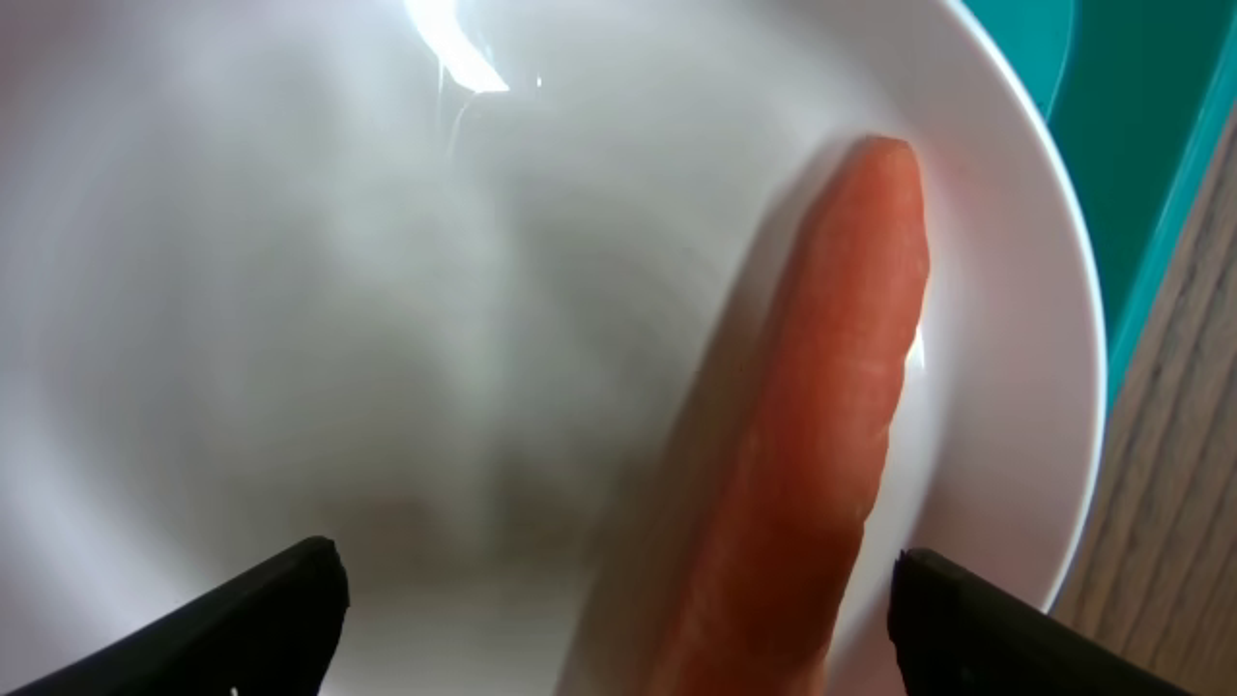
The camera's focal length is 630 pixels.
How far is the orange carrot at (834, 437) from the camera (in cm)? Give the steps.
Actual size ≈ 2.0 cm
Edge pixels: (753, 410), (885, 454)
Size in the image = sqrt((885 - 753)^2 + (454 - 410)^2) = 139 px
Distance from the camera = focal length * actual size / size in the image = 630 * 2.0 / 139 = 9.1 cm
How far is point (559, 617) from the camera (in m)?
0.124
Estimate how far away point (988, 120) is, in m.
0.079
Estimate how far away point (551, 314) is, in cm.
10.3
